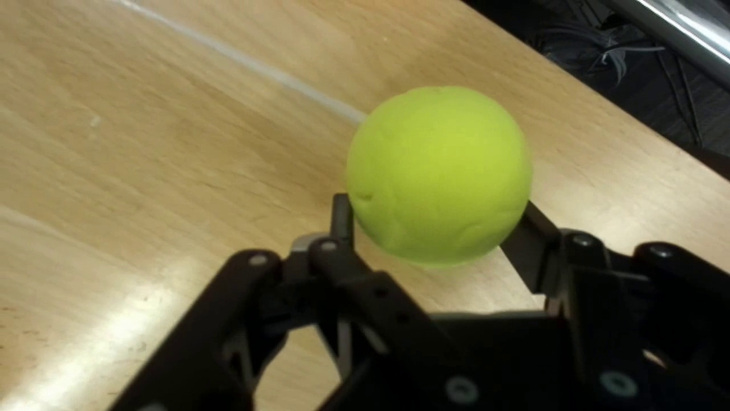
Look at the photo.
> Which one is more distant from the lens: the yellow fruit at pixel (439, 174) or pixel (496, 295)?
pixel (496, 295)
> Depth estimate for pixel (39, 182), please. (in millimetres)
175 mm
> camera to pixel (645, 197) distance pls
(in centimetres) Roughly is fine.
18 cm
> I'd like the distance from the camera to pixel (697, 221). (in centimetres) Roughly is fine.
18 cm
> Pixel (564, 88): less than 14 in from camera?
yes
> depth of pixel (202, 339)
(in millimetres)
85 mm
